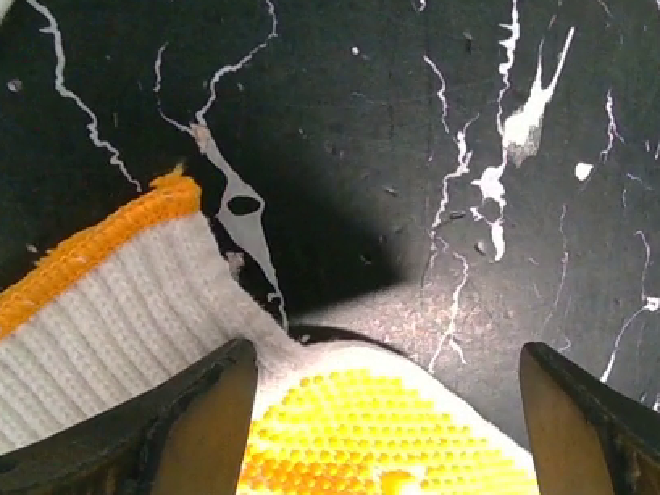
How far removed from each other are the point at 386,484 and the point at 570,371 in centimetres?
7.1

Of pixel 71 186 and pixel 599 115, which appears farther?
pixel 599 115

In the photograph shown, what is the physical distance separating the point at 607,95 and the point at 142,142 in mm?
124

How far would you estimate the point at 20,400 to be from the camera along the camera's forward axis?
0.131m

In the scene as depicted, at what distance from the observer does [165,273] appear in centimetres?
13.6

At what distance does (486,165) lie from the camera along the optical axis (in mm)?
166

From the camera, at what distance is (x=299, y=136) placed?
148 millimetres

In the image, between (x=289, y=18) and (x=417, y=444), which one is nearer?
(x=289, y=18)

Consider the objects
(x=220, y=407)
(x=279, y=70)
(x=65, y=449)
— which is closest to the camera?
(x=65, y=449)

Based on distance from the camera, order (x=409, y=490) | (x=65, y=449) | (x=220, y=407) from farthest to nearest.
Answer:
(x=409, y=490)
(x=220, y=407)
(x=65, y=449)

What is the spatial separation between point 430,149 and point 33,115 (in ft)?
0.290

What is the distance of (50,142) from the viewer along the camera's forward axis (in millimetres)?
133

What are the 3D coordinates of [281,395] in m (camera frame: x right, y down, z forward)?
(-0.011, 0.036, 0.153)

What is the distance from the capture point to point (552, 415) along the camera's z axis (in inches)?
4.58

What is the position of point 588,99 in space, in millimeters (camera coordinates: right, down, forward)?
(72, -41, 172)

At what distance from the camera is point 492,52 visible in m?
0.159

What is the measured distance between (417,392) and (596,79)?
10.0 centimetres

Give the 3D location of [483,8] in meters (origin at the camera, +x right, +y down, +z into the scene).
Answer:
(0.038, -0.059, 0.155)

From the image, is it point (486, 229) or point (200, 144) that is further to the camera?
point (486, 229)

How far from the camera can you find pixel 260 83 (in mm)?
143

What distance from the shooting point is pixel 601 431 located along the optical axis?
88mm

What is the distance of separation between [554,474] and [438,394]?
60mm

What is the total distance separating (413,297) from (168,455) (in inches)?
3.52
